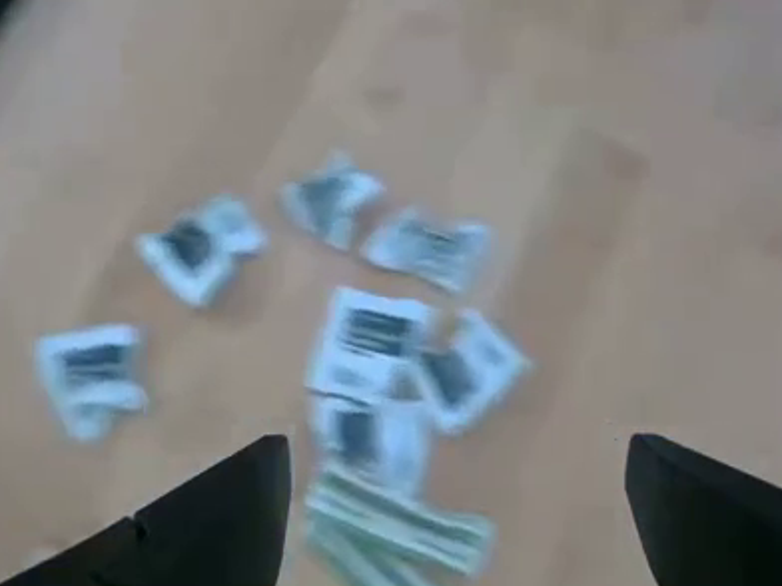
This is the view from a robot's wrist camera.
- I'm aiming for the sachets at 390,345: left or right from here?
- left
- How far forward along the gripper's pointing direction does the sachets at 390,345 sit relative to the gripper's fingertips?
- approx. 20.7 cm
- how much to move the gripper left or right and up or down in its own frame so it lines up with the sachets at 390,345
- left by 1.4 cm and down by 5.6 cm
